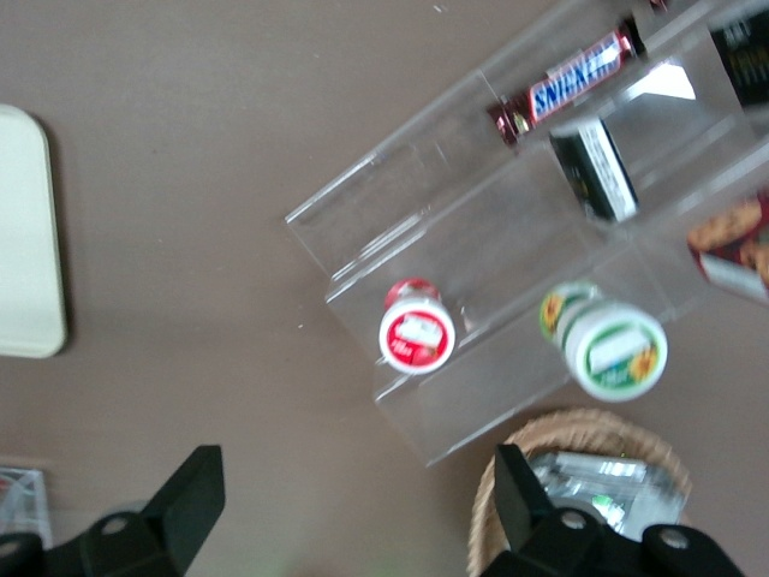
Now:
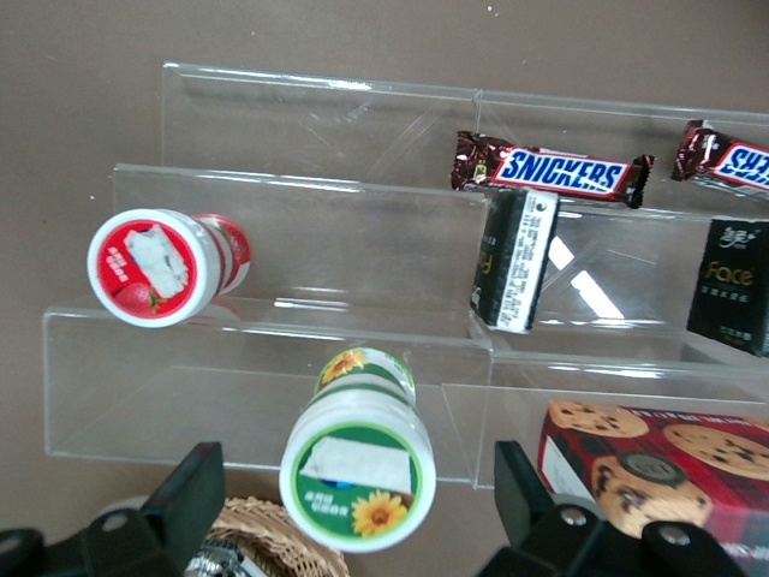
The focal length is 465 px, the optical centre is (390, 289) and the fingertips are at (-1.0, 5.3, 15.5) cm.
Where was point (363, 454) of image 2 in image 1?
[614, 343]
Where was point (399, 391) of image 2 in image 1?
[598, 300]
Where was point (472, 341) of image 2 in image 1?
[612, 241]
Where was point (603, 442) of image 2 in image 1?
[738, 240]
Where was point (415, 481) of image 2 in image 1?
[649, 335]
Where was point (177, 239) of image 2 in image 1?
[420, 313]
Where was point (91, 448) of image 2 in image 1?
[445, 448]
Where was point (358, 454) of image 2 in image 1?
[612, 345]
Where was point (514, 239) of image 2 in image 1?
[592, 165]
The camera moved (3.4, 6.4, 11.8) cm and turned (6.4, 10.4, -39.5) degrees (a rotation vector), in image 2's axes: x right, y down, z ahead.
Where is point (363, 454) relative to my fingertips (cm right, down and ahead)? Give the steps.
In image 1: (614, 343)
Lens distortion: small
With the camera's turn undone = (614, 343) rotated by (-6.4, -10.4, 39.5) degrees = (431, 489)
Disparity in x = 431 - 363 = 68 px
Pixels from centre = 431 - 390 = 41 px
Depth = (focal length * move right - pixels from centre * move ahead) / disparity = (465 * 3.4 - 41 * 11.8) / 68 = (1581 - 483.8) / 68 = 1097.2 / 68 = 16.1 cm
Right of the camera = (x - centre x) * depth / focal length = (363 - 390) * 16.1 / 465 = -0.9 cm
Down from the camera = (y - centre y) * depth / focal length = (454 - 289) * 16.1 / 465 = 5.7 cm
From the fingertips = (right, down, depth) - fingertips = (-0.9, 5.7, 16.1) - (-1.0, 5.3, 15.5) = (0.1, 0.4, 0.6) cm
Between the fingers? maybe
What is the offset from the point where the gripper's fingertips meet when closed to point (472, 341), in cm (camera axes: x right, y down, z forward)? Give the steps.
In image 1: (612, 241)
Lens distortion: small
With the camera's turn undone = (612, 241) rotated by (-6.4, -10.4, 39.5) degrees = (488, 407)
Disparity in y = 407 - 341 = 66 px
Pixels from centre = 407 - 289 = 118 px
Depth = (focal length * move down - pixels from centre * move ahead) / disparity = (465 * 6.4 - 118 * 11.8) / 66 = (2976 - 1392.4) / 66 = 1583.6 / 66 = 24.0 cm
Right of the camera = (x - centre x) * depth / focal length = (472 - 390) * 24.0 / 465 = 4.2 cm
Down from the camera = (y - centre y) * depth / focal length = (341 - 289) * 24.0 / 465 = 2.7 cm
From the fingertips = (right, down, depth) - fingertips = (4.2, 2.7, 24.0) - (-1.0, 5.3, 15.5) = (5.2, -2.6, 8.5) cm
Between the fingers? no
